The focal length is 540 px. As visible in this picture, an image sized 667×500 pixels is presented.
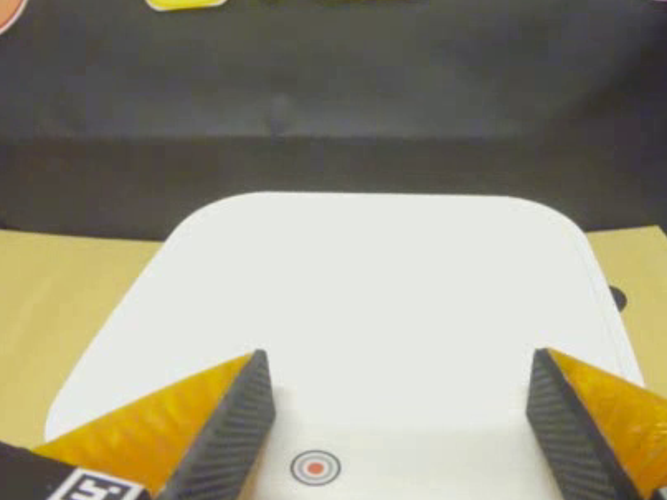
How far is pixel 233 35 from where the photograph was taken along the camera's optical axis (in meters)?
0.559

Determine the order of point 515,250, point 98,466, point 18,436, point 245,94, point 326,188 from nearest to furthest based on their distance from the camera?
point 98,466 → point 515,250 → point 18,436 → point 245,94 → point 326,188

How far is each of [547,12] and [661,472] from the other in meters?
0.548

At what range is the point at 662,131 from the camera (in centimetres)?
55.1

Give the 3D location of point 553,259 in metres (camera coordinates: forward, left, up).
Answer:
(0.227, -0.100, -0.008)

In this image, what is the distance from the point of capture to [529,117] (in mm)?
570

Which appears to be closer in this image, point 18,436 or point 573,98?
point 18,436

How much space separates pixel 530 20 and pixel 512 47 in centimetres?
4.0

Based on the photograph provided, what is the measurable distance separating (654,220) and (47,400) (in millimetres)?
821

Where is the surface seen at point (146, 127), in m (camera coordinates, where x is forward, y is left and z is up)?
(0.645, 0.250, 0.170)

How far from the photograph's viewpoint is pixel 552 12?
47.8 centimetres

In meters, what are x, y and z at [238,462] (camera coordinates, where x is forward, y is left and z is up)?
(0.133, 0.027, -0.067)

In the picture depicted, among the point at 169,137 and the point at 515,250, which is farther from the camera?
the point at 169,137

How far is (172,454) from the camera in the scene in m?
0.113

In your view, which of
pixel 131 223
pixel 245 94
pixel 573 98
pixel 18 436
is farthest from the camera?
pixel 131 223

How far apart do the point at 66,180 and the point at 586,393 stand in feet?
2.510

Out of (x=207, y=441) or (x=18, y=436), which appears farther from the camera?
(x=18, y=436)

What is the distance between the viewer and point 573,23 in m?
0.481

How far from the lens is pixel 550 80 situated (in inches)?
20.97

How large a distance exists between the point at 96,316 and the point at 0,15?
47.6 cm

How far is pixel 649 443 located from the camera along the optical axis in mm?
100

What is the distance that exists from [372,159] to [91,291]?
0.427 m

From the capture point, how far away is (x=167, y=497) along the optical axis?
9.2cm
